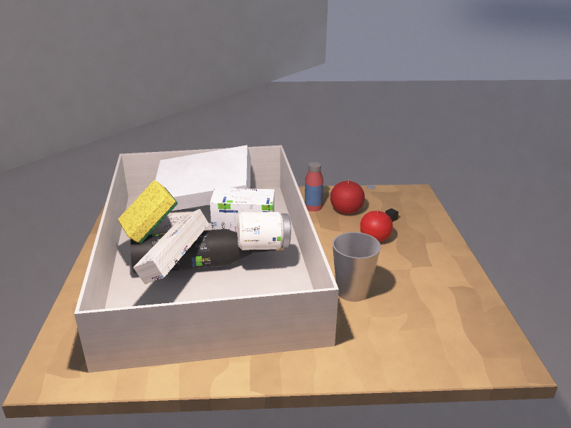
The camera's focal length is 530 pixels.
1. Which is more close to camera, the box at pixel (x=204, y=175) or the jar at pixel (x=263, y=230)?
the jar
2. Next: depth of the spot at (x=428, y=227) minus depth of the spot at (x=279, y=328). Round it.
38cm
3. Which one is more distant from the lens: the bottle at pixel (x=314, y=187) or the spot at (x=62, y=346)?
the bottle at pixel (x=314, y=187)
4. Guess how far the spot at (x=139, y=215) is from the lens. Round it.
102cm
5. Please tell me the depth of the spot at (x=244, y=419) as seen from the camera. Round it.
189cm
